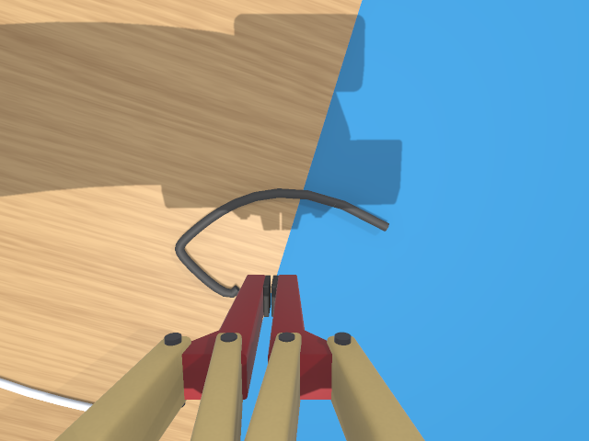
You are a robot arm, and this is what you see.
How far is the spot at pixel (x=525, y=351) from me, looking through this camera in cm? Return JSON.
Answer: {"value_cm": 27.2}
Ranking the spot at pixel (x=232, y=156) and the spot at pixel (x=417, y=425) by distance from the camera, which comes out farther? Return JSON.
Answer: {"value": "spot at pixel (x=417, y=425)"}
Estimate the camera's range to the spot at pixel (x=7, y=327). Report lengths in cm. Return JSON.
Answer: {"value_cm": 25.3}
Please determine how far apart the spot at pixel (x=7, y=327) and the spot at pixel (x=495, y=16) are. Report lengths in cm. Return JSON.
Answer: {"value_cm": 37.7}
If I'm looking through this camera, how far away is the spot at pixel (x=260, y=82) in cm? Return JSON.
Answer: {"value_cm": 23.3}
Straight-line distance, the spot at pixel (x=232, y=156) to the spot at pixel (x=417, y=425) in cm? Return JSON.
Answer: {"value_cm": 23.8}
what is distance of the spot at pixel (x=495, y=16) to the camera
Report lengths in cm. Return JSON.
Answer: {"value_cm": 23.2}
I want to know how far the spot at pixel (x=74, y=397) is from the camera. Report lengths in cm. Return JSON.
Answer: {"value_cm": 26.4}
